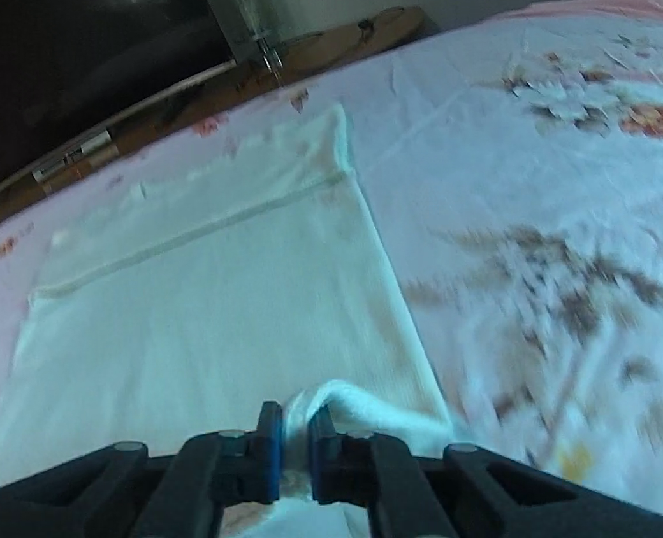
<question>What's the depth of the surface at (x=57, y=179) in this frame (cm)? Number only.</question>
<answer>119.3</answer>
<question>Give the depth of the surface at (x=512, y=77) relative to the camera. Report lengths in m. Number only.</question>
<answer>0.507</answer>
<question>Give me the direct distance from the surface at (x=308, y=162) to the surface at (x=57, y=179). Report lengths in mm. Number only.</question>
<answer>1067</answer>
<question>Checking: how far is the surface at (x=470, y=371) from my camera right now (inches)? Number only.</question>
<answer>9.7</answer>
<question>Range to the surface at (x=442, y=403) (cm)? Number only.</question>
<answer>23.5</answer>
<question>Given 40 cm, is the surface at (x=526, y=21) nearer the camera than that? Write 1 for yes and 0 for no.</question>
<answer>0</answer>
